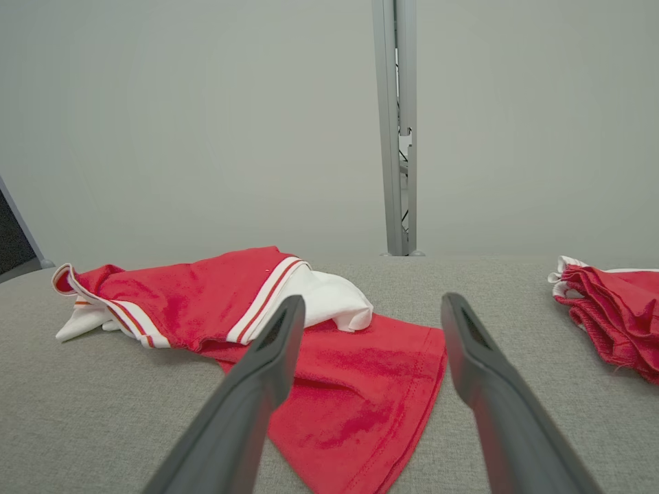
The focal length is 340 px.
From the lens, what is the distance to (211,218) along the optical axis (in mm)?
840

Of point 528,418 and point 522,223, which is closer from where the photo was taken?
point 528,418

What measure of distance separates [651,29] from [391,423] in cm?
72.8

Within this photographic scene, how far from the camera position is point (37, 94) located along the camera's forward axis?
32.17 inches

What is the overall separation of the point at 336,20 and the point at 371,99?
0.455 feet

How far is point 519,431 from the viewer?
5.6 cm

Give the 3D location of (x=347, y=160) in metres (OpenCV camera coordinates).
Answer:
(0.038, -0.174, 0.708)

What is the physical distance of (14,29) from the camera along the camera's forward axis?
0.765 metres

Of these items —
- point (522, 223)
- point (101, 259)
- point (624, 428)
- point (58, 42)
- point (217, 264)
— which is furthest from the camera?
point (101, 259)

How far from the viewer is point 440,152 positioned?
0.662 m

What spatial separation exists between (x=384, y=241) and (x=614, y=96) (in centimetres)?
49.4

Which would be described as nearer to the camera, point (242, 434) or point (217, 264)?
point (242, 434)

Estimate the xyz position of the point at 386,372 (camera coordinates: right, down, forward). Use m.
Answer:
(0.040, 0.089, 0.230)

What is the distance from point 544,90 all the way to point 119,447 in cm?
74.1

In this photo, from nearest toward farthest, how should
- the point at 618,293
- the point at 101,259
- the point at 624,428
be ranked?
the point at 624,428 < the point at 618,293 < the point at 101,259

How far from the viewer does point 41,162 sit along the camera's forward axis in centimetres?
89.0

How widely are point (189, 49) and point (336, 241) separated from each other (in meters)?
0.467

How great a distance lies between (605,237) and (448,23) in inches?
20.04

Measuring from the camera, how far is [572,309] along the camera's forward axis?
0.864ft

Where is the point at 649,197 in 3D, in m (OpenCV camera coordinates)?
(0.610, -0.098, 0.580)

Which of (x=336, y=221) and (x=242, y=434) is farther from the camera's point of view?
(x=336, y=221)

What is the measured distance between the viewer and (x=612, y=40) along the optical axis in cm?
51.6

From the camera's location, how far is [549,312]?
0.288m
